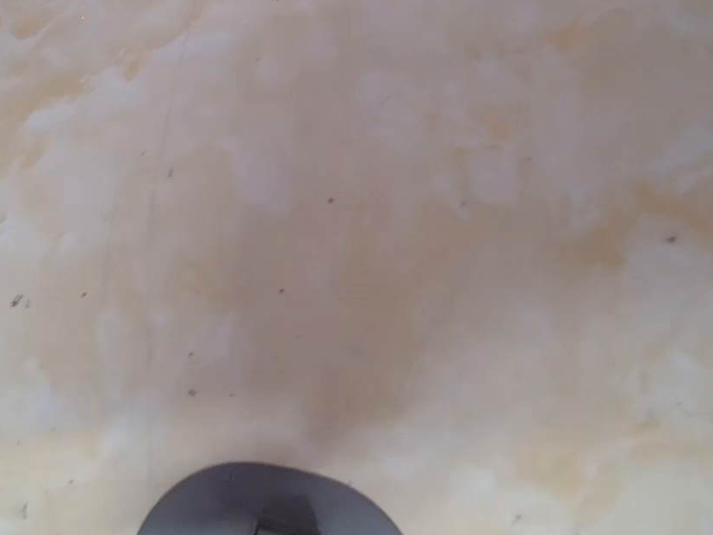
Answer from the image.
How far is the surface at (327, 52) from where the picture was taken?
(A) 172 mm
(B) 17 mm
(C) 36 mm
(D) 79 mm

(A)

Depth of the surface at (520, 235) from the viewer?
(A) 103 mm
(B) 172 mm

(B)

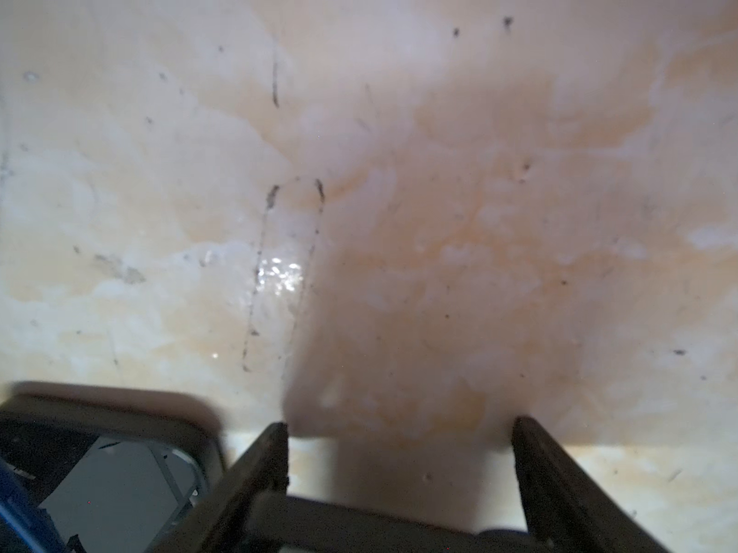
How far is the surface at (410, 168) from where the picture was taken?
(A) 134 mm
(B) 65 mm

(B)

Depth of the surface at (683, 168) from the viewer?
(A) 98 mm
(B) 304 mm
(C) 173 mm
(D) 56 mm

(D)

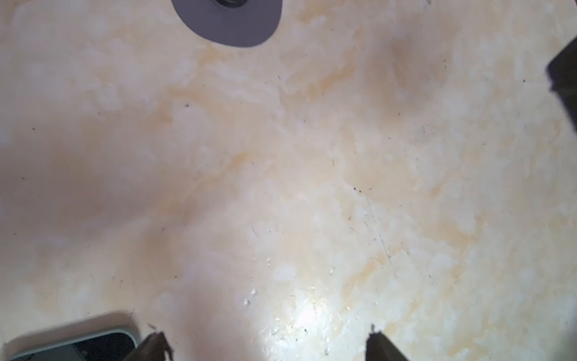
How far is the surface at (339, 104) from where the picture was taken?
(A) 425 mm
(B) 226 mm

(B)

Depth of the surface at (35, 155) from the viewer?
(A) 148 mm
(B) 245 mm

(A)

